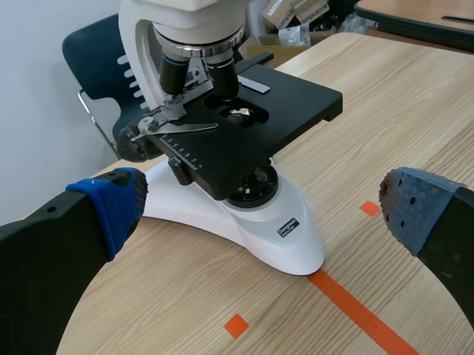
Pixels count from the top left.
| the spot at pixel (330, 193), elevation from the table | 0.0 inches |
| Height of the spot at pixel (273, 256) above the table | 1.5 inches |
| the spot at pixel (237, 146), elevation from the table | 7.0 inches |
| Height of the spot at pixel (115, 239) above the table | 9.6 inches |
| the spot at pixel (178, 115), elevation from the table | 7.0 inches |
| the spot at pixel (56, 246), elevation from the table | 10.4 inches |
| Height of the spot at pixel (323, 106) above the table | 7.0 inches |
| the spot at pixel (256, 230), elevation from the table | 2.4 inches |
